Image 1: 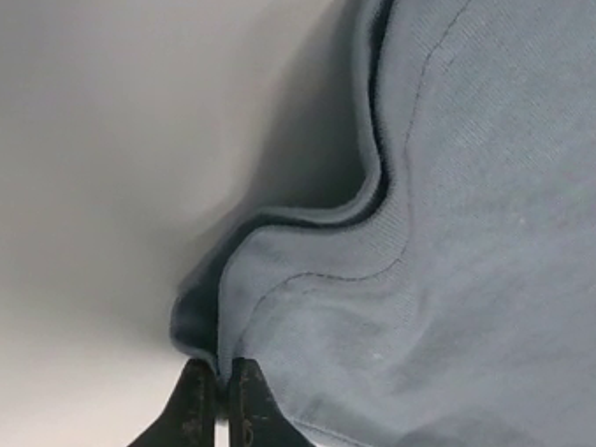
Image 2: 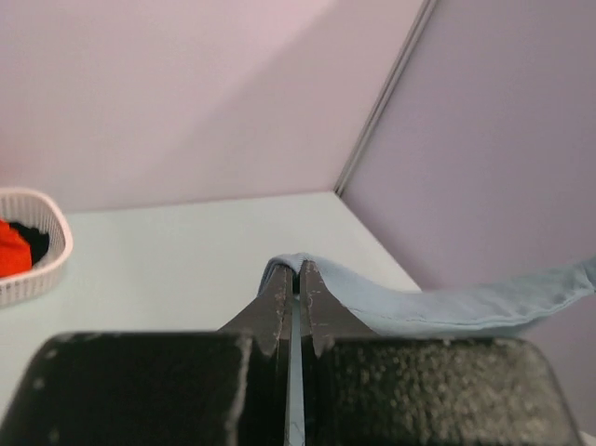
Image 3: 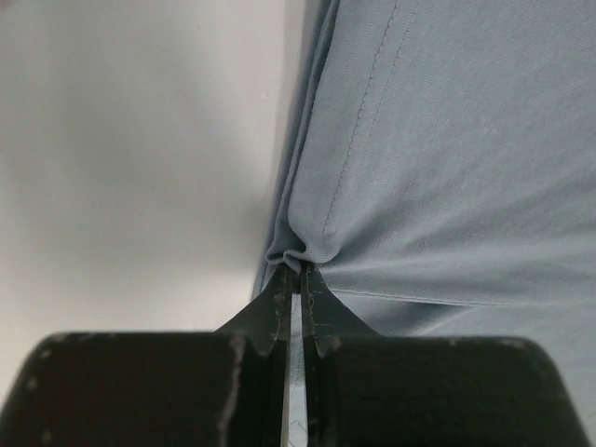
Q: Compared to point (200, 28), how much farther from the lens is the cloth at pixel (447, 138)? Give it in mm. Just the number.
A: 28
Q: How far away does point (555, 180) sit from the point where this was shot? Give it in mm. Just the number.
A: 154
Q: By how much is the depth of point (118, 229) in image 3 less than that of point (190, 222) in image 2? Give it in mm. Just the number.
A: 757
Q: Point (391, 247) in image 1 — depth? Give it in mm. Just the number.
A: 163
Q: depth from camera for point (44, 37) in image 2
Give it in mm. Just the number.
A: 579
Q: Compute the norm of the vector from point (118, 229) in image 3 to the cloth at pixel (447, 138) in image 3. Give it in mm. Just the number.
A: 132
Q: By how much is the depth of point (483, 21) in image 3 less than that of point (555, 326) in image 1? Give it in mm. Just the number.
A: 104
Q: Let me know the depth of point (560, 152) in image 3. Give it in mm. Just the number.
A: 150
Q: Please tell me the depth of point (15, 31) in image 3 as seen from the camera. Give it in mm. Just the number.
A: 106
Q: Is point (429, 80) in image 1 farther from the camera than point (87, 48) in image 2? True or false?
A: false
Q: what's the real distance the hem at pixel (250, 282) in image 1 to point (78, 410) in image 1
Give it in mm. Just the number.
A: 49
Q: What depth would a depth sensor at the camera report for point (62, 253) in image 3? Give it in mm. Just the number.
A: 140
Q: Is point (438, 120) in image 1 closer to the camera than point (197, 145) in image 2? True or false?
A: true
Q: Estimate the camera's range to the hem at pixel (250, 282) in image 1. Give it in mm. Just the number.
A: 152
